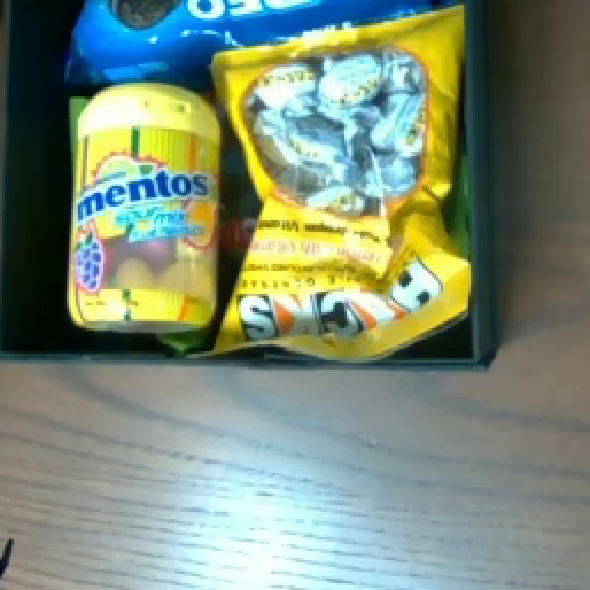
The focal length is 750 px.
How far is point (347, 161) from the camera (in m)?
0.290
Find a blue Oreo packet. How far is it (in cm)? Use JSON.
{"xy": [150, 35], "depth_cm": 33.4}
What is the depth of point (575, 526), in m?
0.311
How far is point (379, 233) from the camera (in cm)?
28.3
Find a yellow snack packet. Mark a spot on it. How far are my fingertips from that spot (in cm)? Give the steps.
Where the fingertips would meet: at (312, 527), depth ≈ 9.5 cm
Yellow snack packet: at (338, 99), depth ≈ 29.3 cm
Forward = object depth - fingertip depth = 29.3 - 9.5 = 19.8 cm
Right of the fingertips ≈ 1.0 cm
Down from the fingertips ≈ -9.5 cm
Straight-line distance = sqrt(forward^2 + right^2 + down^2) = sqrt(19.8^2 + 1.0^2 + (-9.5)^2) = 22.0 cm
